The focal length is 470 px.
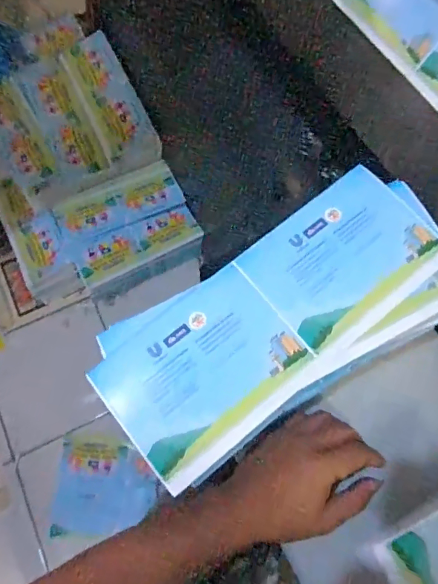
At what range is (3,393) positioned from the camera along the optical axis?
1.13 m

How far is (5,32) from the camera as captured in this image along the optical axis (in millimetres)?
1117

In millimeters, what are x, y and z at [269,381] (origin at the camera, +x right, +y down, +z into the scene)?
(41, 72, 377)

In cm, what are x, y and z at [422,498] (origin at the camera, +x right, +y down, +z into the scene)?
(18.2, 18.5, 42.3)

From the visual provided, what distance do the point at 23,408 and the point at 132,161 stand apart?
655mm

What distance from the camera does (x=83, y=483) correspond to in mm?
1055

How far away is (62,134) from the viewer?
1.11 m

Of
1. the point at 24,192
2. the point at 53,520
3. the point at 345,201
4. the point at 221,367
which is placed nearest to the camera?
the point at 221,367

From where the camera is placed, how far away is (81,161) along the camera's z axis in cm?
111.0

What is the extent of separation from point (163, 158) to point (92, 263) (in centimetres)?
32.1

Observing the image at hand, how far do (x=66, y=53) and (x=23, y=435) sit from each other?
93.2cm

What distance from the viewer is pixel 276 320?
15.23 inches

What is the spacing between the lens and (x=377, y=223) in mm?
409

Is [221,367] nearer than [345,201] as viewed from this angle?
Yes

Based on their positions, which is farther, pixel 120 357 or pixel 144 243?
pixel 144 243

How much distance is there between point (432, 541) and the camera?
0.37 metres

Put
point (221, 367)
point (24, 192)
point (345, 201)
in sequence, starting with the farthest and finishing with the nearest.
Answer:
point (24, 192)
point (345, 201)
point (221, 367)

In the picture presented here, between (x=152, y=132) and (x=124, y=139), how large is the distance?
2.89 inches

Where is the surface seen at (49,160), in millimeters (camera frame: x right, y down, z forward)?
(-408, -317, 1111)

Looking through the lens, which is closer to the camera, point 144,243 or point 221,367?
point 221,367

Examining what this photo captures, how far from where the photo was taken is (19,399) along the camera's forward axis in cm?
112.0

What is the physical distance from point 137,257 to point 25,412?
45.8 centimetres

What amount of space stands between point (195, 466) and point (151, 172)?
92.0 centimetres
